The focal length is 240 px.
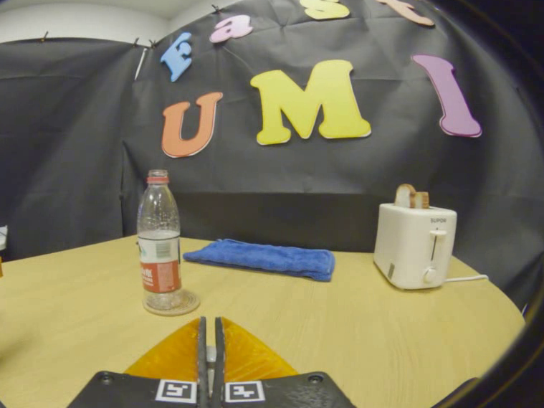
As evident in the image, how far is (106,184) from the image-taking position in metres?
0.89

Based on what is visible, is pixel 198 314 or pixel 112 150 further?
pixel 112 150

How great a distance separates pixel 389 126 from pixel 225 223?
62.6 cm

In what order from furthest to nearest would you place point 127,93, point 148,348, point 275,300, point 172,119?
point 127,93, point 172,119, point 275,300, point 148,348

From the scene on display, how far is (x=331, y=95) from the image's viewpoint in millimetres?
609

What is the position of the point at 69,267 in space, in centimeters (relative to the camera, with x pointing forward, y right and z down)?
(36.6, -47.6, 17.2)

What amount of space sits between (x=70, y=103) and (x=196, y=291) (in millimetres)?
1226

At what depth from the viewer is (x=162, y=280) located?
0.27 metres

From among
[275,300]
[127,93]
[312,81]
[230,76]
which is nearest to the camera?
[275,300]

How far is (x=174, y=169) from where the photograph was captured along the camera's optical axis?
84.7 cm

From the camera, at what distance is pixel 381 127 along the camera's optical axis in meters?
0.55

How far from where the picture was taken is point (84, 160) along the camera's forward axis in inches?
31.76

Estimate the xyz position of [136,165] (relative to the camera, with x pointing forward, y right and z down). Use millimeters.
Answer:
(929, -625, -217)

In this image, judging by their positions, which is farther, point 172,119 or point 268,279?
point 172,119

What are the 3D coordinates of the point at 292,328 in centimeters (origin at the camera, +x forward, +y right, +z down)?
(26.4, 3.8, 18.4)

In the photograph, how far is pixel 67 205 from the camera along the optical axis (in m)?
0.74

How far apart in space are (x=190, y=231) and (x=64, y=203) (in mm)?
646

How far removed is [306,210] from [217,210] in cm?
30.8

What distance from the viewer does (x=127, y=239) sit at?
0.74 m

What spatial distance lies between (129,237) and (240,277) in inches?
22.73

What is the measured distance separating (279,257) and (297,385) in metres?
0.46

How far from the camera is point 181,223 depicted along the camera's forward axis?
2.720ft

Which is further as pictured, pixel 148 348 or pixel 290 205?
pixel 290 205
